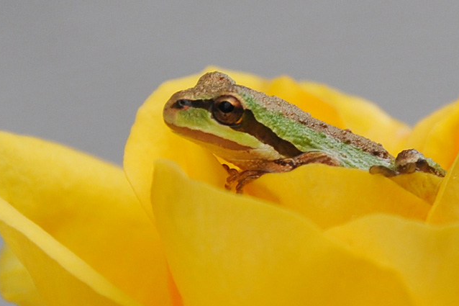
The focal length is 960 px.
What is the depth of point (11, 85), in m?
0.103
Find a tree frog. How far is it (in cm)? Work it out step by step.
Position in the image: (273, 135)
Edges: (165, 106), (442, 176)
Size in pixels = sqrt((442 - 165)**2 + (176 - 106)**2) = 286 px
True size ~ 3.0 cm
Depth = focal length * true size / size in pixels = 960 * 3.0 / 286 = 10.1 cm
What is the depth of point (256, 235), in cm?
6.0
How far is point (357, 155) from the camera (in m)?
0.101
